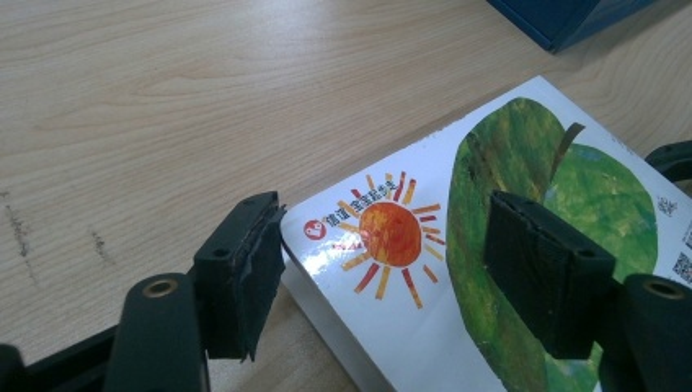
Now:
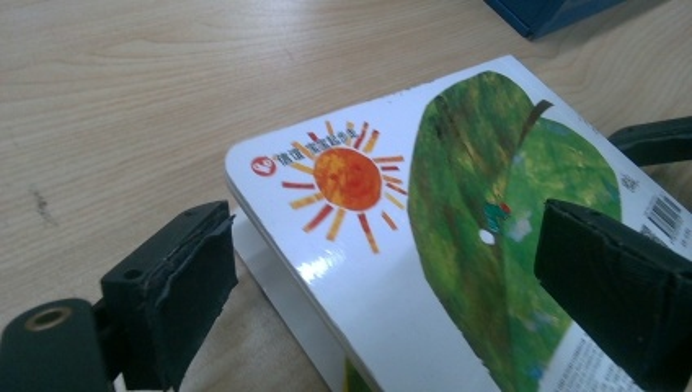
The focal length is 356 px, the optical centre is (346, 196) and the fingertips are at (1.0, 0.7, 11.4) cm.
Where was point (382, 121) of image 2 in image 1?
[418, 168]
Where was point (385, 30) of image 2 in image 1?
[410, 52]
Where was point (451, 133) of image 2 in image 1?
[484, 172]
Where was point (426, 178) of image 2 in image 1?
[462, 225]
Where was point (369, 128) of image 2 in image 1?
[406, 177]
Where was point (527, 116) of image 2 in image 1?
[559, 144]
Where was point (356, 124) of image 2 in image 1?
[394, 175]
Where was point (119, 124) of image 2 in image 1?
[164, 162]
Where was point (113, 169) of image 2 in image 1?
[161, 206]
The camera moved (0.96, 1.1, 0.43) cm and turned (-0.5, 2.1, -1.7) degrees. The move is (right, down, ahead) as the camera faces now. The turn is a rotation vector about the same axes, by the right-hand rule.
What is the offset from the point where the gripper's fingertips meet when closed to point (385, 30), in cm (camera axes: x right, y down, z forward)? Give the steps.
Match in image 1: (410, 52)
Lens distortion: small
Without the rotation = (410, 52) rotated by (0.5, -2.1, 1.7) degrees = (401, 51)
Parallax in y = 51 - 30 = 21 px
Pixels from centre = 51 - 196 = -145 px
Depth = (focal length * move down - pixels from centre * move ahead) / parallax = (356 * 1.1 - (-145) * 0.43) / 21 = (391.6 - (-62.35)) / 21 = 453.95 / 21 = 21.6 cm
Right of the camera = (x - centre x) * depth / focal length = (385 - 346) * 21.6 / 356 = 2.4 cm
Down from the camera = (y - centre y) * depth / focal length = (30 - 196) * 21.6 / 356 = -10.1 cm
From the fingertips = (right, down, depth) - fingertips = (2.4, -10.1, 21.6) - (1.0, 0.7, 11.4) = (1.4, -10.8, 10.2) cm
Between the fingers? no
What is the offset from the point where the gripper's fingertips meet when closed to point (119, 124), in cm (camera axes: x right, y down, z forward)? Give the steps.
Match in image 1: (164, 162)
Lens distortion: small
Without the rotation = (164, 162) rotated by (0.5, -2.1, 1.7) degrees = (148, 152)
Parallax in x = 148 - 119 = 29 px
Pixels from centre = 148 - 346 = -198 px
Depth = (focal length * move right - pixels from centre * move ahead) / parallax = (356 * 0.96 - (-198) * 0.43) / 29 = (341.76 - (-85.14)) / 29 = 426.9 / 29 = 14.7 cm
Right of the camera = (x - centre x) * depth / focal length = (119 - 346) * 14.7 / 356 = -9.4 cm
Down from the camera = (y - centre y) * depth / focal length = (124 - 196) * 14.7 / 356 = -3.0 cm
From the fingertips = (right, down, depth) - fingertips = (-9.4, -3.0, 14.7) - (1.0, 0.7, 11.4) = (-10.4, -3.7, 3.3) cm
Between the fingers? no
